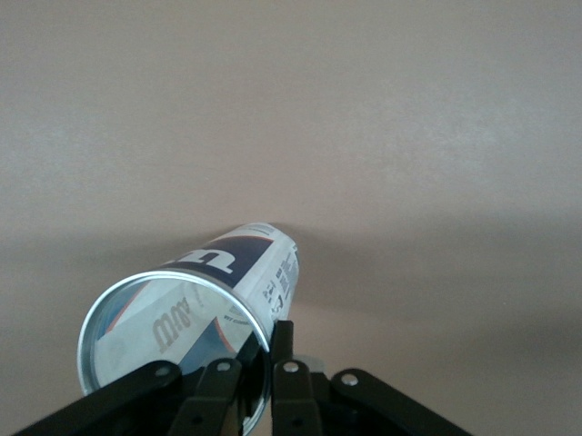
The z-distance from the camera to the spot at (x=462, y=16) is 12.8 inches.
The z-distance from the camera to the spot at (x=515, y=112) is 13.2 inches.
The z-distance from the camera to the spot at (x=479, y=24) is 12.9 inches.
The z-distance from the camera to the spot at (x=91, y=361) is 5.6 inches.
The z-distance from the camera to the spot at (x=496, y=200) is 13.5 inches.
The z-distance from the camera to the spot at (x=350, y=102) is 12.9 inches.
